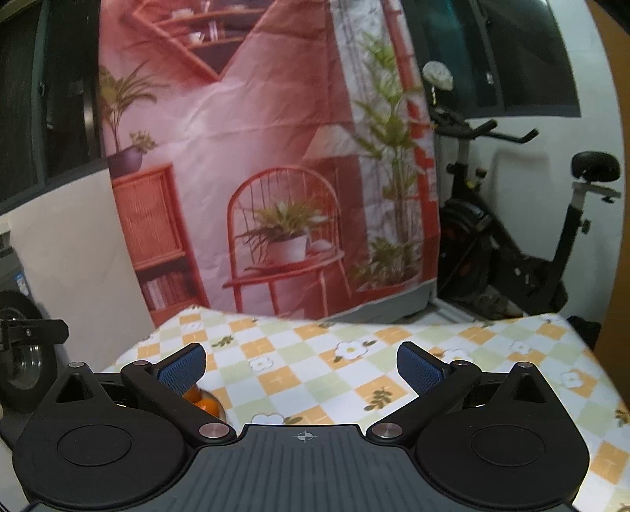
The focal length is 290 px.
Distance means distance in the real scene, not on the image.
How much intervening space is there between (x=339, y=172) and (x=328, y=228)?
0.209 meters

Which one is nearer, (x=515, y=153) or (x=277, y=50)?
(x=277, y=50)

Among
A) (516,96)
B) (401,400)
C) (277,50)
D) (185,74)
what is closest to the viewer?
(401,400)

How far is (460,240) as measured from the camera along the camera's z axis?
1.208 meters

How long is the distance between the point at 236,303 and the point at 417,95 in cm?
112.7

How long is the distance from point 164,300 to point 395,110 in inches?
44.39

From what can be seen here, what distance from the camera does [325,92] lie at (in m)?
0.895

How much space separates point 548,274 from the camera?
0.804 meters

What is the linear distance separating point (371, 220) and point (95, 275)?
46.79 inches

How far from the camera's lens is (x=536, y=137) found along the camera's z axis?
0.885m

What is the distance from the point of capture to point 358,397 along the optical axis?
1.239 feet

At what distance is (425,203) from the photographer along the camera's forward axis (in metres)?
1.171

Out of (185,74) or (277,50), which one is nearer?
(185,74)

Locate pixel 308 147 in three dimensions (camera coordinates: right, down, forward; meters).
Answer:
(0.022, -0.436, 0.937)

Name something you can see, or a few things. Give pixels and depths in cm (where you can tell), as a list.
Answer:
- orange fruit [205, 404]
- checked tablecloth [315, 378]: 43.2 cm

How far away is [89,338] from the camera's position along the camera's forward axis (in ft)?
3.597

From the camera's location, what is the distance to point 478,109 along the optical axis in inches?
48.88

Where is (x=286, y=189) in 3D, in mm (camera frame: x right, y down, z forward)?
(-51, -289, 954)
